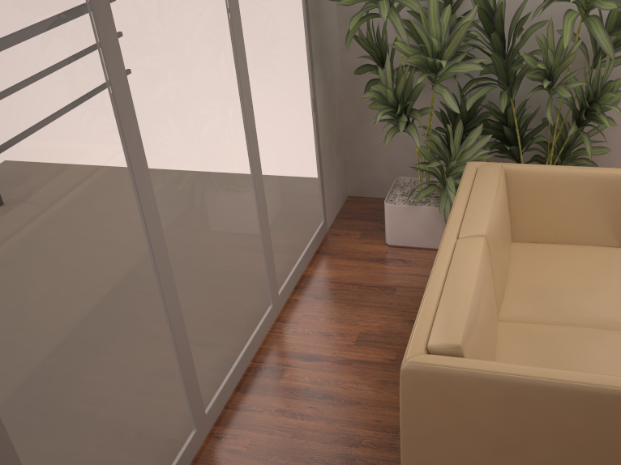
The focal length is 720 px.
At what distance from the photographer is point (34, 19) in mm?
2109

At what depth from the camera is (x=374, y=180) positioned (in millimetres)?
5371

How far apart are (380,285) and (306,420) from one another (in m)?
1.23

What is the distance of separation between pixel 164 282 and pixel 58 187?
740 mm

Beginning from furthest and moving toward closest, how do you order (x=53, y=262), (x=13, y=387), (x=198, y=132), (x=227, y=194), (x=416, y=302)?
(x=416, y=302), (x=227, y=194), (x=198, y=132), (x=53, y=262), (x=13, y=387)

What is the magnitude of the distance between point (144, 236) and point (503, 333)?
1.63 metres

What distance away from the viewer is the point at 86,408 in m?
2.41

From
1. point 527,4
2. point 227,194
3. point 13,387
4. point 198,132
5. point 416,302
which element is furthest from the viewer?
point 527,4

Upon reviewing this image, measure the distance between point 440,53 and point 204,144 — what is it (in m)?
1.51

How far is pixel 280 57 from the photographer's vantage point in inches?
155

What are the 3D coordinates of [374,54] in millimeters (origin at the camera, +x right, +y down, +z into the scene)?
(384, -1056, 4406)

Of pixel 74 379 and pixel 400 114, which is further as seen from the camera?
pixel 400 114

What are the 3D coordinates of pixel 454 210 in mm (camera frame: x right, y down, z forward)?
(689, -105, 3430)

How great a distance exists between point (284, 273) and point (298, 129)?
85cm

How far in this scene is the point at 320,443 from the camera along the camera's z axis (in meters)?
3.23

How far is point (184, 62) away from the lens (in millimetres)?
2944

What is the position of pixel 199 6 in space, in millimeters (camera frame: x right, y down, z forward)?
(-446, -913, 3042)

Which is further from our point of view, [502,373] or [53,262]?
[502,373]

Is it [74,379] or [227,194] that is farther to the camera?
[227,194]

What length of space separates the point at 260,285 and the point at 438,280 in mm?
1258

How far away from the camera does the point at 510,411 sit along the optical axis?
242cm

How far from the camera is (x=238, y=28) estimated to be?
3.40m

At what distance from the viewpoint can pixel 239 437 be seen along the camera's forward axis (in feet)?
10.9
